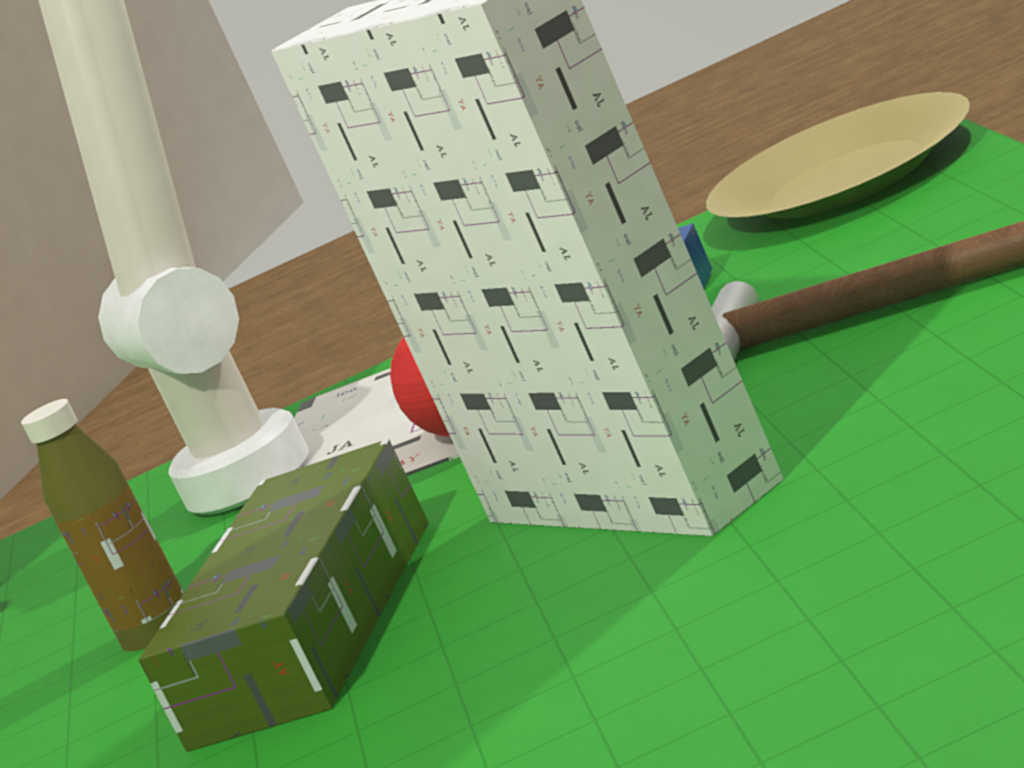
| camera range to the surface at (x=28, y=517) | 5.0 m. |
| which nearer the hammer at (x=864, y=288) or the plate at (x=839, y=159) | The hammer. |
| depth at the bottle at (x=103, y=526) | 1.4 m. |
| camera range to the surface at (x=142, y=400) | 5.5 m. |
